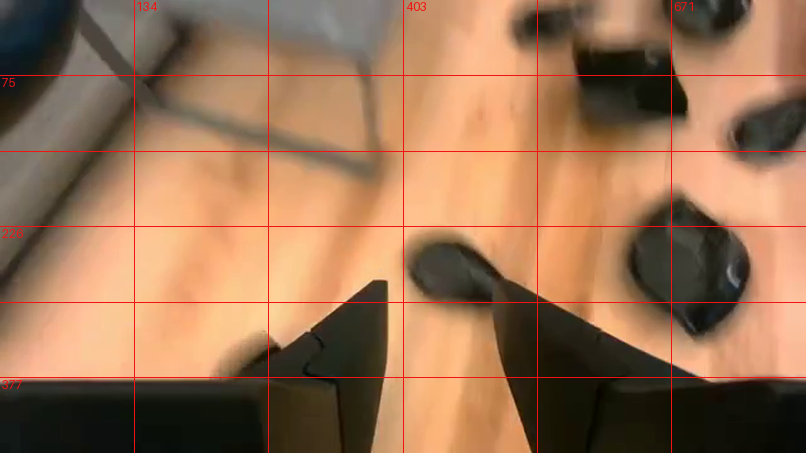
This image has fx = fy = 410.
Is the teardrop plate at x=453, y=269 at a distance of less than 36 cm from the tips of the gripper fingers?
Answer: yes
